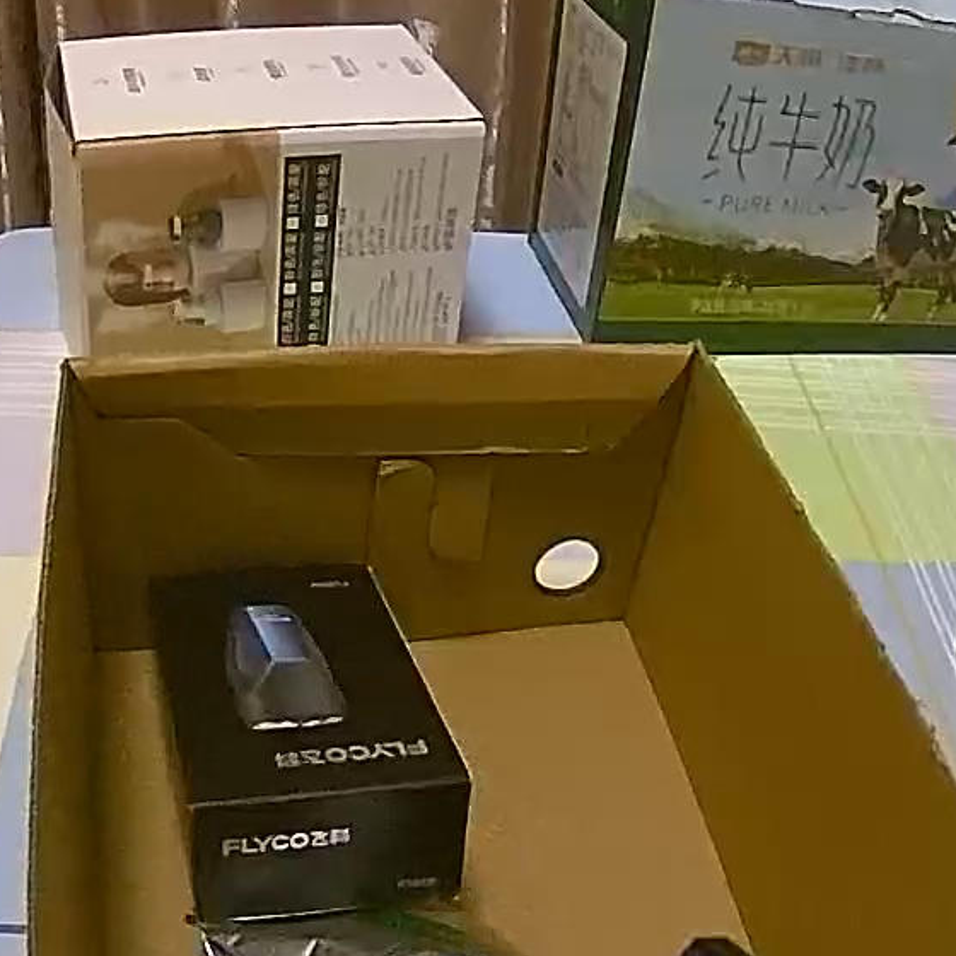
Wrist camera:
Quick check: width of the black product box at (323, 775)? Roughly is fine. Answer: 8 cm.
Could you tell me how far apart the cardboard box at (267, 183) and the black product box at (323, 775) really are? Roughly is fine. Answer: 29 cm.
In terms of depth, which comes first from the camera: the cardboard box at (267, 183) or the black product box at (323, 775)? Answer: The black product box.
